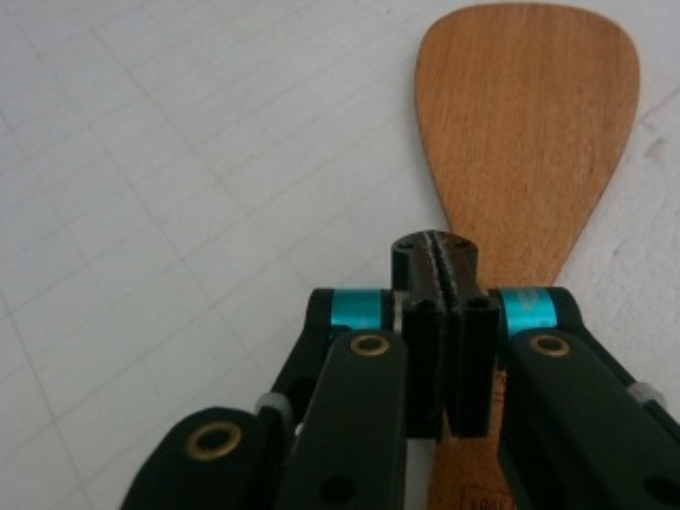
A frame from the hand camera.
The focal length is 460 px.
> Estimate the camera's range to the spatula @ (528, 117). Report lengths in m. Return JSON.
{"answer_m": 0.142}
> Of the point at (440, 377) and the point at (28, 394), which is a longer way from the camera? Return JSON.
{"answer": "point at (28, 394)"}
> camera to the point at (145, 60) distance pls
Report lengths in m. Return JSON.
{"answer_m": 0.197}
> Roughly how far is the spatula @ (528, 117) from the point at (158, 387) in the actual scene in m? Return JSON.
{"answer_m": 0.134}
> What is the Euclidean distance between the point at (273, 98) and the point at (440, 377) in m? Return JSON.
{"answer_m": 0.133}
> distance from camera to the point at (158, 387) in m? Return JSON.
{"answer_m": 0.125}
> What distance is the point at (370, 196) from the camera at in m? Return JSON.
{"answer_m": 0.146}
